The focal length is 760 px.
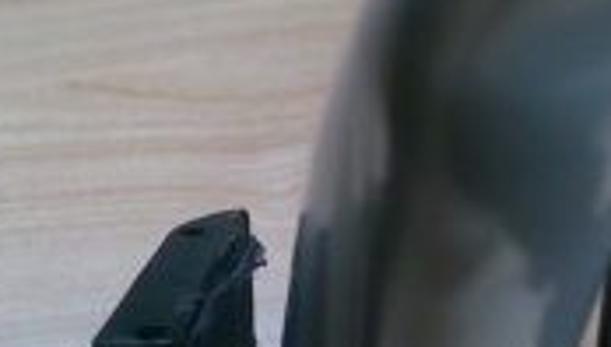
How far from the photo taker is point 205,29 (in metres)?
0.232

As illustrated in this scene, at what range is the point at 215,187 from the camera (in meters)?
0.196

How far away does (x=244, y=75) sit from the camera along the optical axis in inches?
8.70

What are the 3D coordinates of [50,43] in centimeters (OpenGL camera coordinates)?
(-7.2, 3.7, -22.7)

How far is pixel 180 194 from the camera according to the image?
0.194m

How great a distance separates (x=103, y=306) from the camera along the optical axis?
6.85 inches

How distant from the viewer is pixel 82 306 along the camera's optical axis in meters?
0.174

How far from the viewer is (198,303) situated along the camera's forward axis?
0.080m

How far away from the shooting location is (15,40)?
227 millimetres

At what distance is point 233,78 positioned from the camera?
0.220m
